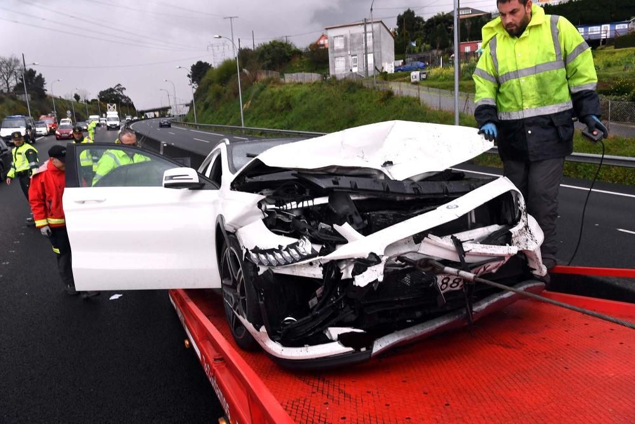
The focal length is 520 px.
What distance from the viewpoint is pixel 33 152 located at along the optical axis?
10469 mm

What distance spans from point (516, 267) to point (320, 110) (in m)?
37.3

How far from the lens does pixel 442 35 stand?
7775cm

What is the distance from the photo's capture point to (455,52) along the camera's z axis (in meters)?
15.5

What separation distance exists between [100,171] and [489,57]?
137 inches

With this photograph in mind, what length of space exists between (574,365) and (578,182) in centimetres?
1027

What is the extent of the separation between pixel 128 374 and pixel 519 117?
351cm

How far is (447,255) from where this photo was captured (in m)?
2.84

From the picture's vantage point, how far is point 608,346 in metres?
2.99

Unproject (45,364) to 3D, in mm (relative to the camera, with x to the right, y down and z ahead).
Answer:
(-2201, 1233, 4176)

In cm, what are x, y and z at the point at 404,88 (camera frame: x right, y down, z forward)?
(618, -876, 3653)

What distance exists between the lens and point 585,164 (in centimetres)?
1280

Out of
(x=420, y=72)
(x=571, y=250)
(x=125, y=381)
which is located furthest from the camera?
(x=420, y=72)

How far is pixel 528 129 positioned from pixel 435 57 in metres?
68.7

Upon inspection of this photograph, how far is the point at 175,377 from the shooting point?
12.6 ft

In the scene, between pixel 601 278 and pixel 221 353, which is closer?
pixel 221 353

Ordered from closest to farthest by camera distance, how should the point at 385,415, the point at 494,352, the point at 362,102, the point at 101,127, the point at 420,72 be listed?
the point at 385,415, the point at 494,352, the point at 362,102, the point at 420,72, the point at 101,127

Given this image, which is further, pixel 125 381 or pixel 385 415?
pixel 125 381

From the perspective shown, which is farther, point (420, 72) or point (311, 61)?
point (311, 61)

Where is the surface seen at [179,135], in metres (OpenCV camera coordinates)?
(-11.84, -6.59, 44.25)

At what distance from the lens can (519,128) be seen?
3.85m

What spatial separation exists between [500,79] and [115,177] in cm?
337

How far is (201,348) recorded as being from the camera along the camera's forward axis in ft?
10.6
